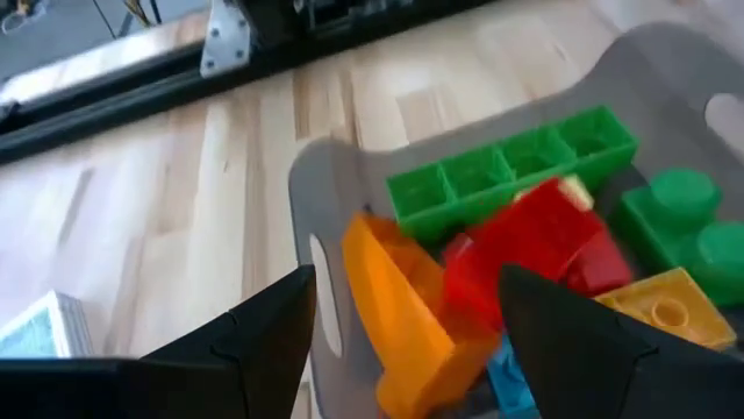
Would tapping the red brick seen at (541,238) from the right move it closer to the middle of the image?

yes

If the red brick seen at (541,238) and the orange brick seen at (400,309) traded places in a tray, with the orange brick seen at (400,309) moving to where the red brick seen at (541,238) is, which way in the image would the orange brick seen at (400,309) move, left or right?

right

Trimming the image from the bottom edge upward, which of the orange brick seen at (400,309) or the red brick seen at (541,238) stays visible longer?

the red brick

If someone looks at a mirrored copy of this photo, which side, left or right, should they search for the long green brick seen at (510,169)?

left

